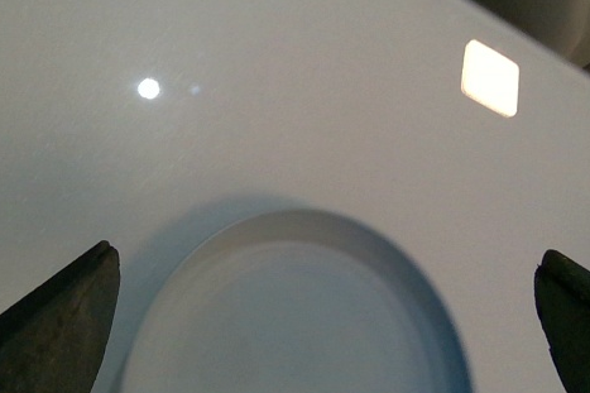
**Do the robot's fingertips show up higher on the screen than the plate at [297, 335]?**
Yes.

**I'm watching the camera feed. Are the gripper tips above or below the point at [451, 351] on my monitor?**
In the picture, the gripper tips are above the point at [451, 351].

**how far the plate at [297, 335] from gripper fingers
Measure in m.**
The fingertips are 0.192m from the plate at [297, 335].

